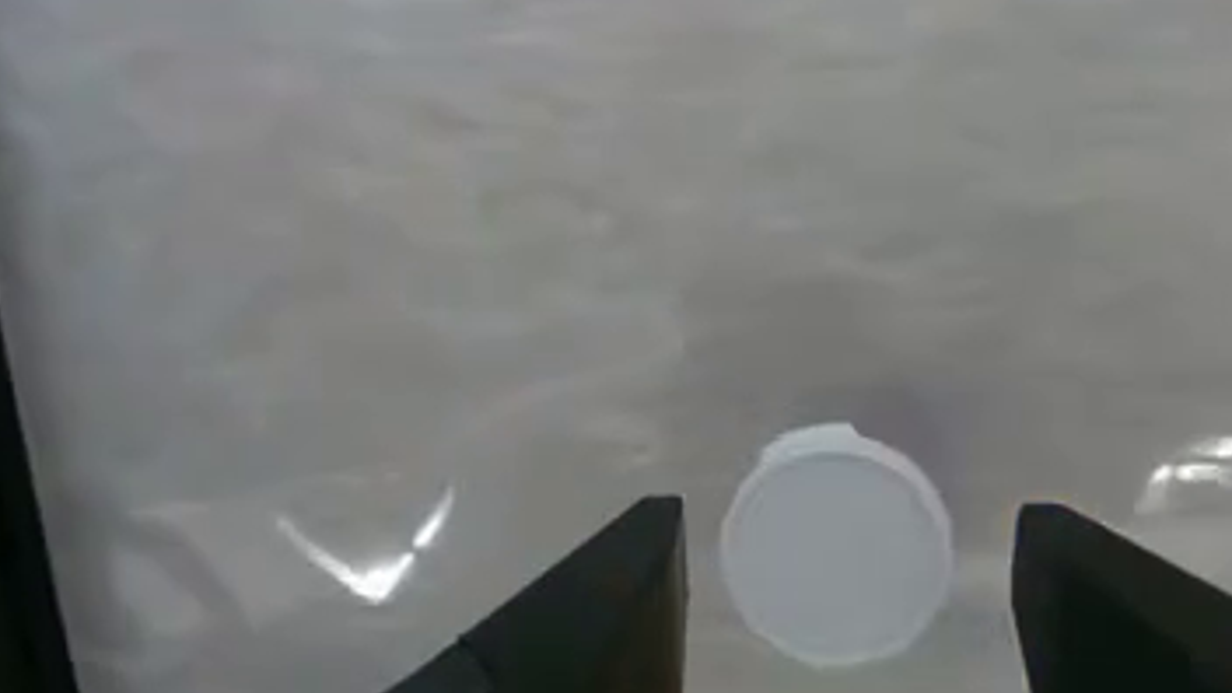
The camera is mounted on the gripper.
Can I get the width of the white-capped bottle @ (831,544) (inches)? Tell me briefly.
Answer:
Around 1.1 in, I'd say.
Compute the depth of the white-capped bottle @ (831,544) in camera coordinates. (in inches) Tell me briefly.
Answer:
Roughly 5.4 in from the viewpoint.
